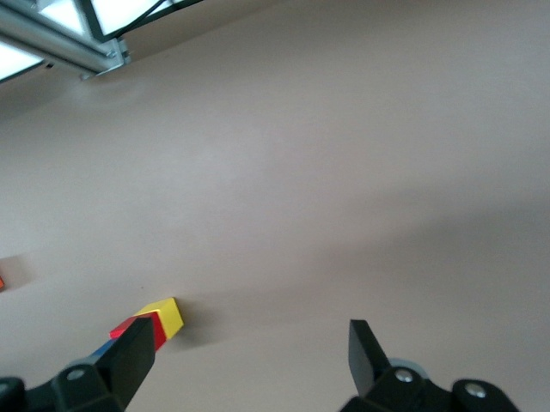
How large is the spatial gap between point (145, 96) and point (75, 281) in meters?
0.331

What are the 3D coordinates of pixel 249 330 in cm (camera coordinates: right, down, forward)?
(-4.3, 19.3, 52.2)

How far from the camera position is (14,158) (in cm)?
54.7

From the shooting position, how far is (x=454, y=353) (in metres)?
0.478

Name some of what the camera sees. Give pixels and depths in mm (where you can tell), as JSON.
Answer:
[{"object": "yellow cube", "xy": [169, 315], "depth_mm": 508}, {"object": "blue block", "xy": [103, 350]}, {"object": "red block", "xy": [160, 331], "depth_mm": 475}]

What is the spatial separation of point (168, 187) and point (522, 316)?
0.544 meters

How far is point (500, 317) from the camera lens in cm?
46.2

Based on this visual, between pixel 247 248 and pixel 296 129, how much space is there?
191 mm

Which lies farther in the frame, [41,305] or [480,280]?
[41,305]

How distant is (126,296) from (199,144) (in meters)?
0.280

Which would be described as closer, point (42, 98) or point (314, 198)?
point (314, 198)

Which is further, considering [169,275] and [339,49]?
[169,275]

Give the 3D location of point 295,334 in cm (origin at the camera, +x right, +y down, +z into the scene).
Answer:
(2.8, 19.6, 51.1)

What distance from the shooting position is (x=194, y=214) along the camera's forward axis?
0.512m

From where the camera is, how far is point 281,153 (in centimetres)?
48.1

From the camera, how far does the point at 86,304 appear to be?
56.0 centimetres

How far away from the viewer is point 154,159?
1.675 feet

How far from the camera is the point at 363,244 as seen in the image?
479mm
